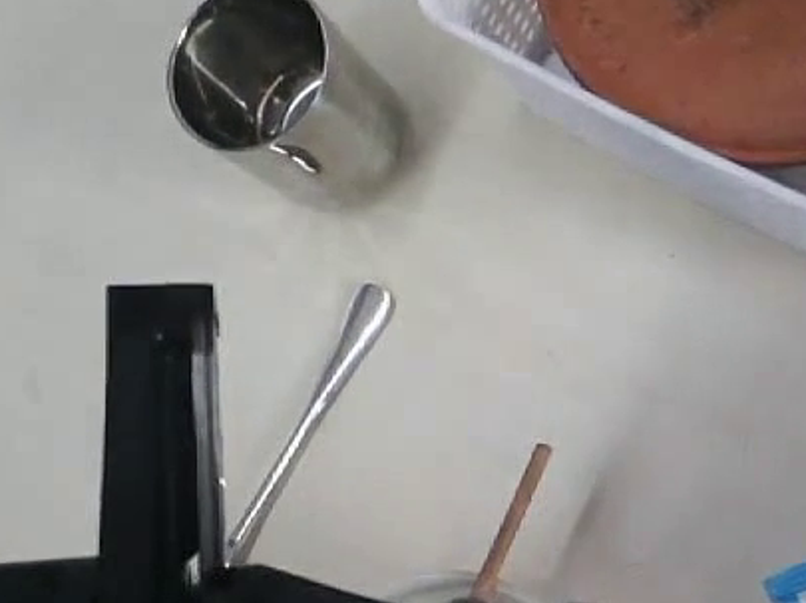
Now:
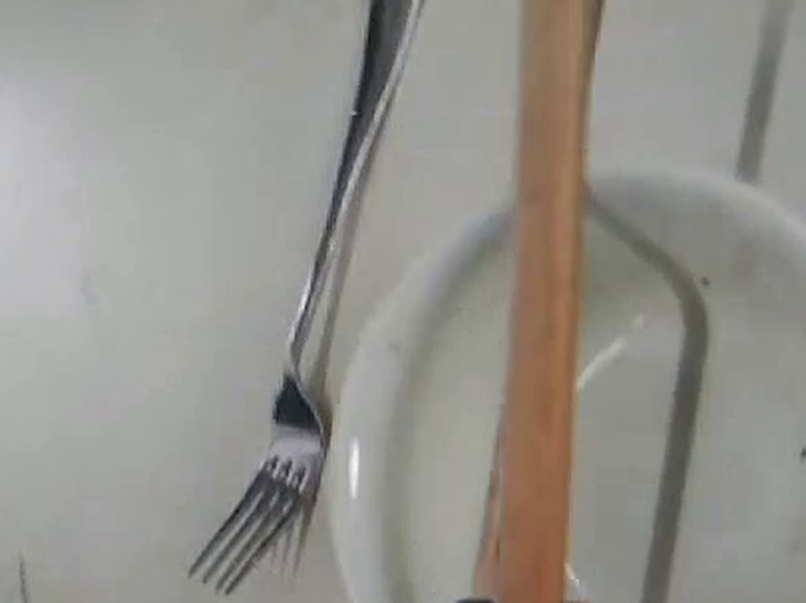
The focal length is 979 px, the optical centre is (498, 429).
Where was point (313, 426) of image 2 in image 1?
hidden
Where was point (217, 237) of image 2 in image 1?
hidden
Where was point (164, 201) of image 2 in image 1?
hidden
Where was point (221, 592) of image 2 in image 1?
out of view
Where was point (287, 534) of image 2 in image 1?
out of view
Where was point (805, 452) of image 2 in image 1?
out of view
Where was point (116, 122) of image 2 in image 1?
[90, 265]
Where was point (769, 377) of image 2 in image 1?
out of view
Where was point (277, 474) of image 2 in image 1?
out of view
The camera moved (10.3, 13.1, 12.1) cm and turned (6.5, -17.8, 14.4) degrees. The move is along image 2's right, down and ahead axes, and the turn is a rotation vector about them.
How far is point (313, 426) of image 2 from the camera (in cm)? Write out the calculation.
In image 1: hidden, so can't triangulate
Depth ≈ 30.9 cm
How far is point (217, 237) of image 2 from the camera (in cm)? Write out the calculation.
In image 1: hidden, so can't triangulate
Depth ≈ 34.9 cm
